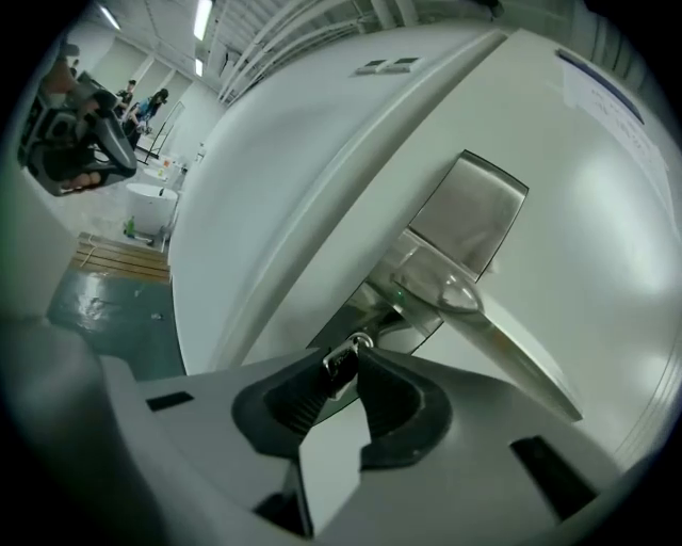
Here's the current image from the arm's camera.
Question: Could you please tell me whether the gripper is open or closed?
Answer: Closed on a small metal object

Question: Is it more than 9.7 inches from the camera to the surface at (x=442, y=254)? Return a boolean.
Answer: False

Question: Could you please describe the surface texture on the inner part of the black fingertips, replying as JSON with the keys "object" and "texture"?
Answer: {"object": "black fingertips", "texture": "ridged"}

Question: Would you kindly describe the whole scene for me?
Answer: A fisheye view shows a white door with a shiny metal handle in front of the camera. To the left, a room opens up with people in the background, a white tub and wooden slats on the floor. Bright strip lights and exposed pipes run across the ceiling.

